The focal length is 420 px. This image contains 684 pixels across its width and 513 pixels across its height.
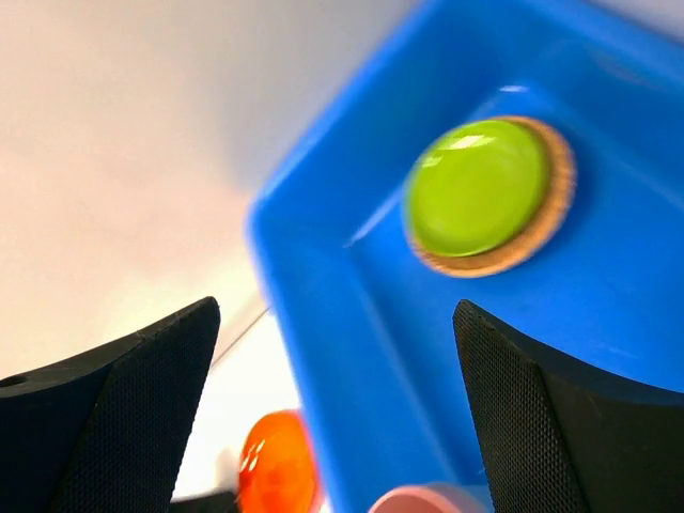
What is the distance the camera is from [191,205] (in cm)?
49.7

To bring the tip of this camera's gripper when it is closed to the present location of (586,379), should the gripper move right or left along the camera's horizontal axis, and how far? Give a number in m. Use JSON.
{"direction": "right", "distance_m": 0.050}

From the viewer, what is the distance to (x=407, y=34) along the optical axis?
418mm

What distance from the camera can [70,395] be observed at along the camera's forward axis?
72 millimetres

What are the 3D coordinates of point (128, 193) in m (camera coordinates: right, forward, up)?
(-0.244, 0.457, 0.065)

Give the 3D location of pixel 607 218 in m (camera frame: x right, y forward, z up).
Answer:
(0.230, 0.373, 0.031)

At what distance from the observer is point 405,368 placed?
0.459 meters

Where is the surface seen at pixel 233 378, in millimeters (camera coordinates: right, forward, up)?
(-190, 675, -202)

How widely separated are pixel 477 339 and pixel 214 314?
0.087m

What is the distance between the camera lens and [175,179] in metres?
0.465

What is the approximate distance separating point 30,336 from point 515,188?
62.4cm

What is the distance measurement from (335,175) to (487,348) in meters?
0.410

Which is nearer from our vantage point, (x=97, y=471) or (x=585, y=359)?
(x=97, y=471)

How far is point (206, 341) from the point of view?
0.136 m

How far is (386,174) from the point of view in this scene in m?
0.524

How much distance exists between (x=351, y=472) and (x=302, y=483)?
22.1 centimetres

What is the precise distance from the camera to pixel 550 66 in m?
0.380

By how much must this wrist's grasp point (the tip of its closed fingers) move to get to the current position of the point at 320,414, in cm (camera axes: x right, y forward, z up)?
(-2.0, 19.8, -11.4)

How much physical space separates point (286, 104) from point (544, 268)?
313 millimetres

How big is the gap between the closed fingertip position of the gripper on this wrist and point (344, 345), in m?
0.291

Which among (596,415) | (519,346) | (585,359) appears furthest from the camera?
(585,359)

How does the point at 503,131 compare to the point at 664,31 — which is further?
the point at 503,131

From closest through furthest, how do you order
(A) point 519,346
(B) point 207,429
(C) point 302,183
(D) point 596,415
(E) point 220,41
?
(D) point 596,415, (A) point 519,346, (E) point 220,41, (C) point 302,183, (B) point 207,429

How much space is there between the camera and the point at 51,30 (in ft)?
1.095

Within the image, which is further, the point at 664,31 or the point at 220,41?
the point at 220,41

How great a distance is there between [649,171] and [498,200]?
0.126 metres

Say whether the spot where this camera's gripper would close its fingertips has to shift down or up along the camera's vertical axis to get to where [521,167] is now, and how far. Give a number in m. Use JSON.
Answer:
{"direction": "up", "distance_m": 0.102}
